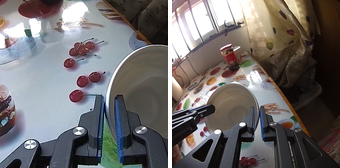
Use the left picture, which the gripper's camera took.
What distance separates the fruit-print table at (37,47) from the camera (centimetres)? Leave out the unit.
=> 26.6
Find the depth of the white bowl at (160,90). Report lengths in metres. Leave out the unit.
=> 0.154
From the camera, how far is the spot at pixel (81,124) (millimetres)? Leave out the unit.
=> 91
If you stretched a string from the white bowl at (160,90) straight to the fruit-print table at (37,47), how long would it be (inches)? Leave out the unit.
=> 8.3
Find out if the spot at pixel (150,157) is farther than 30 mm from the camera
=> yes
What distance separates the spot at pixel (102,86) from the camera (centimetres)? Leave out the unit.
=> 23.7
